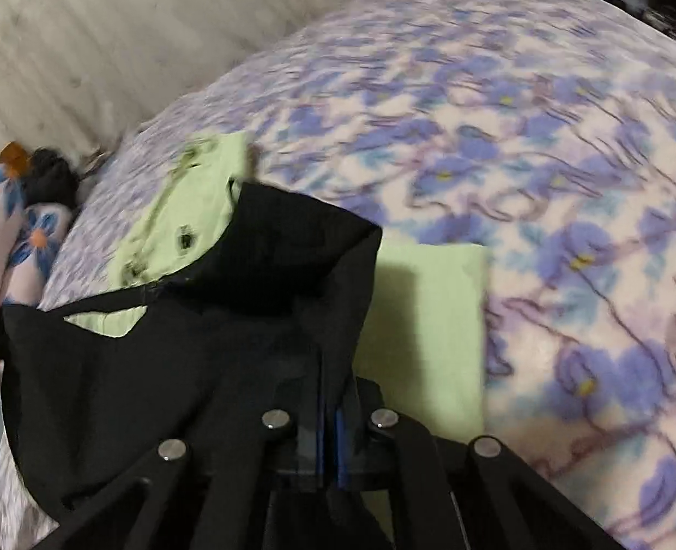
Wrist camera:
Operator: ok so the point at column 490, row 293 and the point at column 358, row 187, which one is further away from the camera in this shot
Robot: That's the point at column 358, row 187.
Operator: Out of the point at column 459, row 138 and the point at column 122, row 139, which one is the farther away?
Robot: That would be the point at column 122, row 139.
Operator: What is the depth value of the point at column 364, row 183? (Unit: cm)
Robot: About 29 cm from the camera.
Operator: camera to the point at column 533, row 96 distance pls
(Unit: cm)
Robot: Its depth is about 25 cm.
